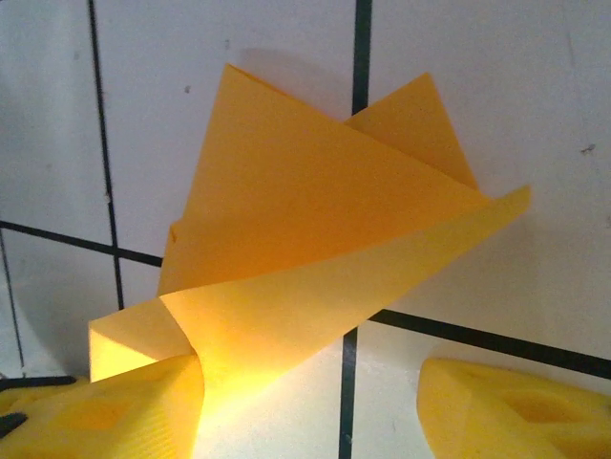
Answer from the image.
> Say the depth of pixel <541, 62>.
6.8 centimetres
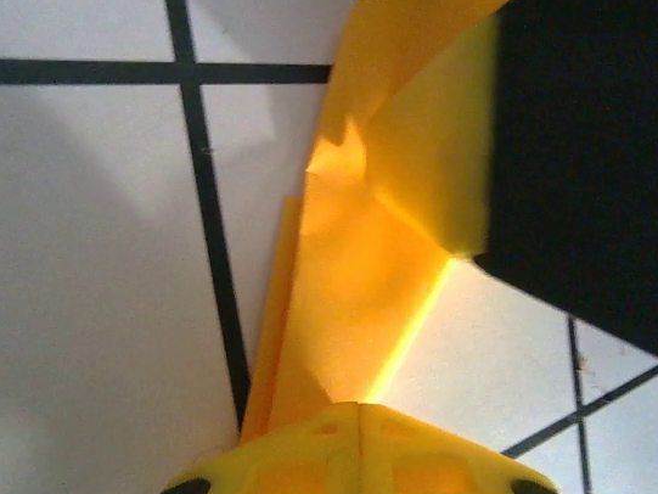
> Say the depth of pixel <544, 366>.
13.3 centimetres
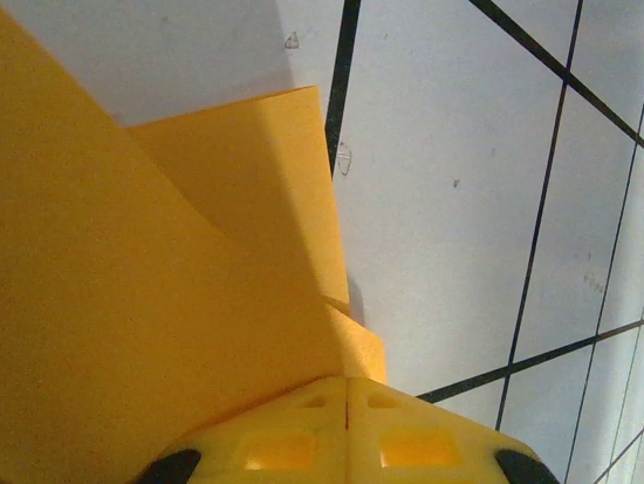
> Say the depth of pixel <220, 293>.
6.9 centimetres
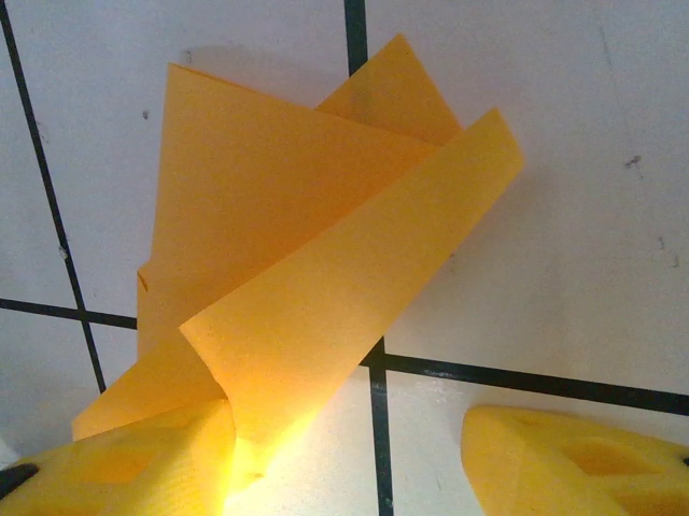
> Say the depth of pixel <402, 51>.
6.9 centimetres
